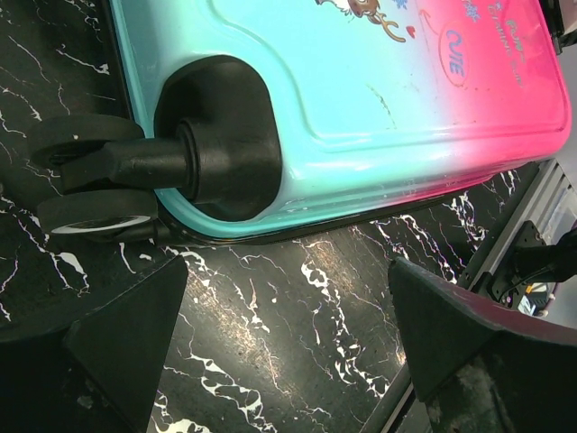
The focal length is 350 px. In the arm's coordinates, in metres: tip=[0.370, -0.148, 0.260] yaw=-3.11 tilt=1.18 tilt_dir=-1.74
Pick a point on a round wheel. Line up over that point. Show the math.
Round wheel: at (59, 140)
Going straight down, the gripper lands at: (180, 294)
Error right in the image ~ -0.094 m
Error up in the image ~ 0.052 m
Image right, in the arm's axes = (cos(yaw), sin(yaw)) = (cos(-3.11), sin(-3.11)) = (-1.000, -0.032)
Image up, in the arm's axes = (-sin(yaw), cos(yaw)) = (0.032, -1.000)
Move = error right * image right + error up * image up = -0.094 * (-1.000, -0.032) + 0.052 * (0.032, -1.000) = (0.096, -0.049) m
New position = tip + move = (0.370, -0.148) + (0.096, -0.049) = (0.466, -0.197) m
Distance to move = sqrt(0.096**2 + (-0.049)**2) = 0.108 m
Lined up already (within 0.02 m)? 0.108 >= 0.02, so no
